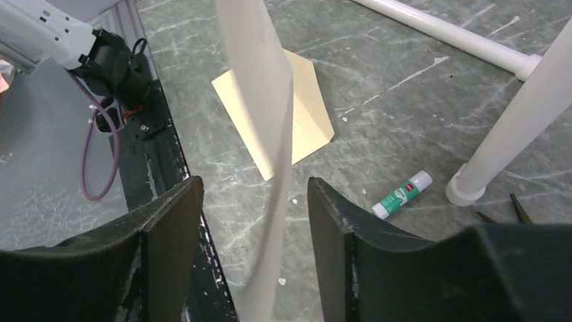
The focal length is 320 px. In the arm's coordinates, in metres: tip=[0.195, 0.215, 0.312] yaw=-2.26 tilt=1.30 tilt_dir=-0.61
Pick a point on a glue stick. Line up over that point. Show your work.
Glue stick: pixel (420, 181)
Spot straight below the gripper: (330, 249)
Gap right in the picture ≈ 0.122 m
Gap up in the picture ≈ 0.076 m
Picture right, in the arm's axes = (cos(yaw), sin(yaw)) = (cos(-2.26), sin(-2.26)) = (-0.636, -0.772)
Picture up, in the arm's axes = (-sin(yaw), cos(yaw)) = (0.772, -0.636)
Move = gap right × picture right + gap up × picture up = 0.122 × (-0.636, -0.772) + 0.076 × (0.772, -0.636) = (-0.019, -0.143) m
Target = tip + move = (0.195, 0.215) + (-0.019, -0.143) = (0.176, 0.072) m
Length of the move = √((-0.019)² + (-0.143)²) = 0.144 m
Lined up before moving (within 0.02 m)? 0.144 ≥ 0.02, so no
